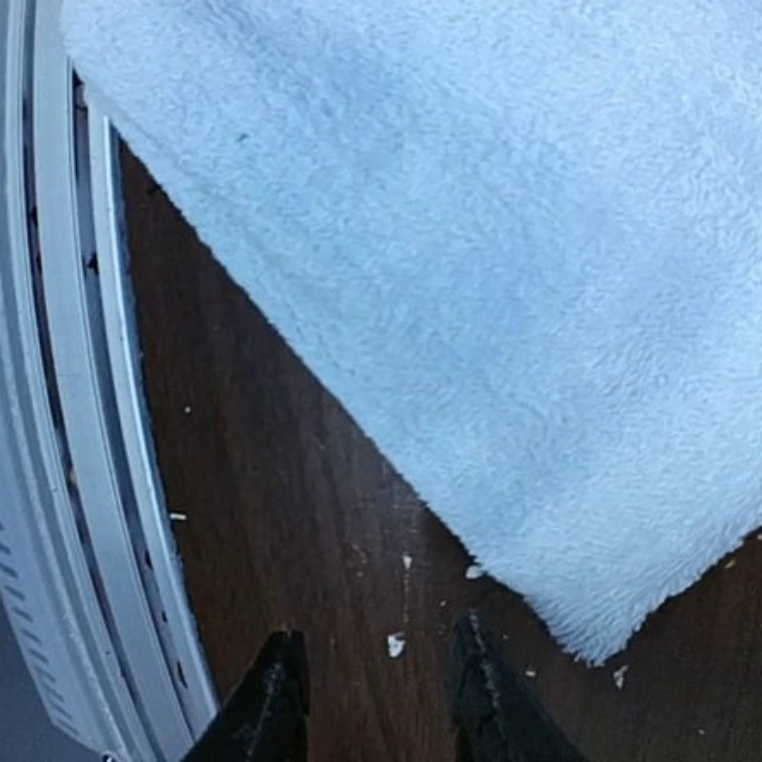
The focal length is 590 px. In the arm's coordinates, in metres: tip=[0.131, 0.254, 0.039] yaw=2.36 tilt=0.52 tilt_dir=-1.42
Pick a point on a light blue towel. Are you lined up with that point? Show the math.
Light blue towel: at (561, 195)
Where the gripper would land: (437, 580)
Offset right in the image ~ 0.026 m
Offset up in the image ~ 0.078 m
Image right, in the arm's axes = (cos(yaw), sin(yaw)) = (cos(2.36), sin(2.36)) = (-0.710, 0.704)
Image up, in the arm's axes = (-sin(yaw), cos(yaw)) = (-0.704, -0.710)
Move = offset right * image right + offset up * image up = 0.026 * (-0.710, 0.704) + 0.078 * (-0.704, -0.710) = (-0.073, -0.037) m
Goal = tip + move = (0.131, 0.254) + (-0.073, -0.037) = (0.058, 0.217) m
Length of the move = sqrt((-0.073)**2 + (-0.037)**2) = 0.082 m
Lined up (within 0.02 m)? 0.082 >= 0.02, so no
